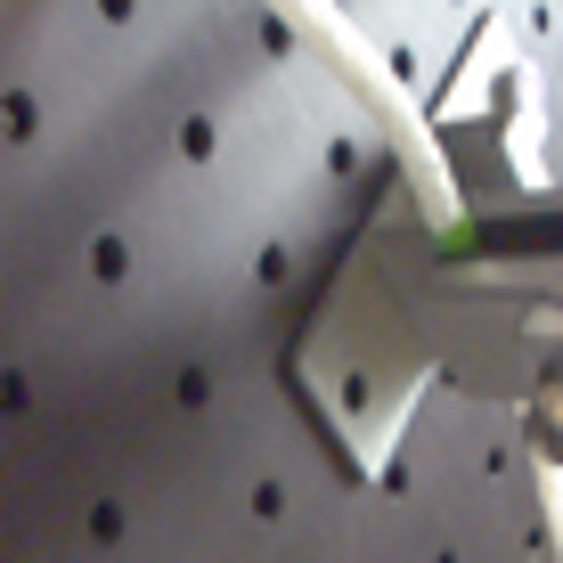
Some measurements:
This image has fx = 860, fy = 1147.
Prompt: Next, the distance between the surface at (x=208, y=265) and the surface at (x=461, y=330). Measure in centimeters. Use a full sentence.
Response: The distance separating the surface at (x=208, y=265) and the surface at (x=461, y=330) is roughly 5.2 cm.

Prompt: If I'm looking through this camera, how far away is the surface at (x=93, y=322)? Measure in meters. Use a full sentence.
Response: From where the picture was taken, the surface at (x=93, y=322) is about 0.147 m away.

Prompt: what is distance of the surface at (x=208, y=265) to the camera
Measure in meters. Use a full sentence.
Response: Relative to the camera, the surface at (x=208, y=265) sits at a depth of 0.161 m.

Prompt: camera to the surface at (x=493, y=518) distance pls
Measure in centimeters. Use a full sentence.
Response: In this image, the depth of the surface at (x=493, y=518) is roughly 21.0 cm.

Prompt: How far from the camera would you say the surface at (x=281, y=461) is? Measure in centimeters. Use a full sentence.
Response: From the lens, the surface at (x=281, y=461) is about 17.1 cm away.

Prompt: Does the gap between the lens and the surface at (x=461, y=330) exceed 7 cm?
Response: yes

